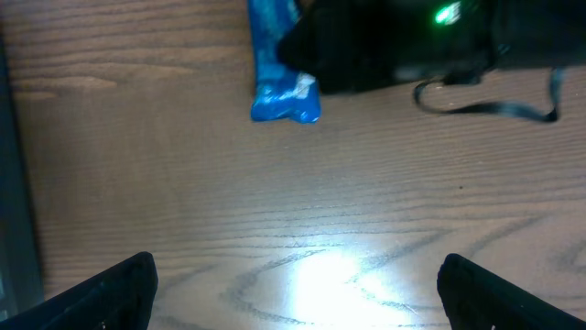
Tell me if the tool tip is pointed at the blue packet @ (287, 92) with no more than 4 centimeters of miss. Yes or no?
Yes.

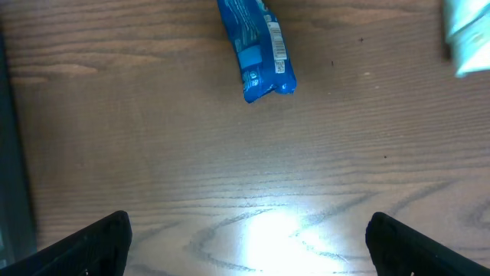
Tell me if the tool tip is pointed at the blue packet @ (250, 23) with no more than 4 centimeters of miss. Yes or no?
No.

